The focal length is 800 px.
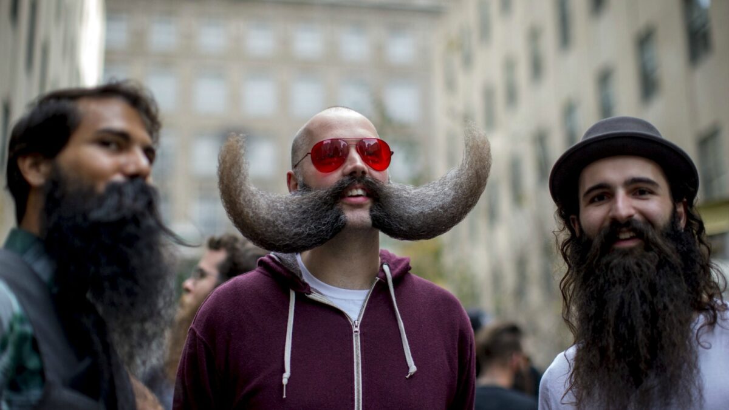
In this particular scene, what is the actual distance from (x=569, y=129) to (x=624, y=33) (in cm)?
363

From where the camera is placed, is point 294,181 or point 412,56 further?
point 412,56

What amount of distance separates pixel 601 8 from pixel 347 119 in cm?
1769

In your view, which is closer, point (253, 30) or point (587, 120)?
point (587, 120)

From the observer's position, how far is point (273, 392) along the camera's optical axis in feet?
9.71

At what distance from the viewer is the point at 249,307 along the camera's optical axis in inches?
125

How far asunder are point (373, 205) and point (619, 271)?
105 cm

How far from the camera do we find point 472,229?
2744cm

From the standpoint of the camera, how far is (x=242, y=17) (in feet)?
169

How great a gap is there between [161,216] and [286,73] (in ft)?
162

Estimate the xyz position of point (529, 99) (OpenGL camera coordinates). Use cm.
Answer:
(492, 314, -2384)

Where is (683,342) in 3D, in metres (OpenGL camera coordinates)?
(1.24, -0.53, -3.10)

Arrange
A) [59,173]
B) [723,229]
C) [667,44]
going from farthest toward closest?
[667,44]
[723,229]
[59,173]

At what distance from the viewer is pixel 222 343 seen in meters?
3.09

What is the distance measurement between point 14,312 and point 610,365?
2.21 meters

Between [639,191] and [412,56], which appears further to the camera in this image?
[412,56]

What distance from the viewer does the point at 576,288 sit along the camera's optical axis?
353 cm

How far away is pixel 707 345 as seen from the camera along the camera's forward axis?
3.10 m

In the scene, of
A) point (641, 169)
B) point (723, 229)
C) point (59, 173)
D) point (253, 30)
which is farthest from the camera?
point (253, 30)

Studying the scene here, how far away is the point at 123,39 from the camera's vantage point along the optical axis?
5025 centimetres

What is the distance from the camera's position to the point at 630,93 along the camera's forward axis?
17828 millimetres

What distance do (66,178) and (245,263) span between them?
213 cm

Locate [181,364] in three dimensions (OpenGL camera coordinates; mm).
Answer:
(-732, -639, -3195)
